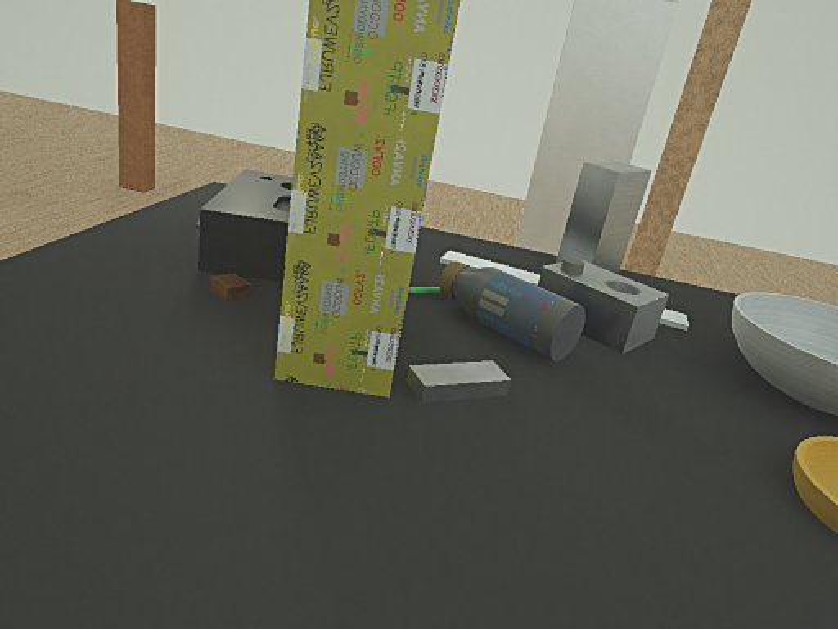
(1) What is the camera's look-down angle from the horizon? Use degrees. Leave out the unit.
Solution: 23
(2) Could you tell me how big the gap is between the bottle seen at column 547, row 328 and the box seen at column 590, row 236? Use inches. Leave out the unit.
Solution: 6.5
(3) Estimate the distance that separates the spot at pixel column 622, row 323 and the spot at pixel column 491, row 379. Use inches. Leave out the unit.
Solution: 6.2
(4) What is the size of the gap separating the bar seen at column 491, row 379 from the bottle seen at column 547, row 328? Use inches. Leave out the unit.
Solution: 2.0
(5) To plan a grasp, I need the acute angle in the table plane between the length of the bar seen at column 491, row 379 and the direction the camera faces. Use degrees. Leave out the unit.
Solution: 62
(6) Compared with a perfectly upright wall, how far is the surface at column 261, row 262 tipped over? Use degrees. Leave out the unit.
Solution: 0
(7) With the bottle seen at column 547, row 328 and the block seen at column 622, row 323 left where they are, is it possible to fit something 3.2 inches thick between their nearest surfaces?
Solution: No
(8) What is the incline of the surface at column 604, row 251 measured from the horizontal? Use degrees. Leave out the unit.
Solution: 89
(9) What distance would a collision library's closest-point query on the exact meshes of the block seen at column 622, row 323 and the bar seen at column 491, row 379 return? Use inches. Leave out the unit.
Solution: 5.3
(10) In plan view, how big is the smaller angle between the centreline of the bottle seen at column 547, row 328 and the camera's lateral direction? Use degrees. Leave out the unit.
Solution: 44
